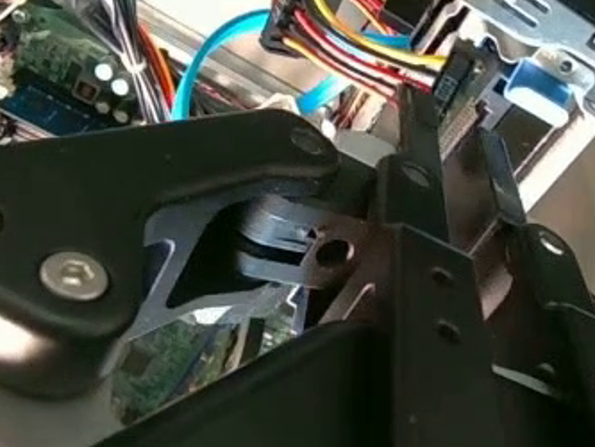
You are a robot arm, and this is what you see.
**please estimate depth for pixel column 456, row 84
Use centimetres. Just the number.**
18.0

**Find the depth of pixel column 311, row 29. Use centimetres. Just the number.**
17.0

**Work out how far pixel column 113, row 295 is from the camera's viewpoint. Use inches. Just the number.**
2.9

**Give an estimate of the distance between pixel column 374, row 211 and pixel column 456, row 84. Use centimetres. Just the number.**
8.1

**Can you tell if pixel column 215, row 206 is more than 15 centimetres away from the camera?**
no

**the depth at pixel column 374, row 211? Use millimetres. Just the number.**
113

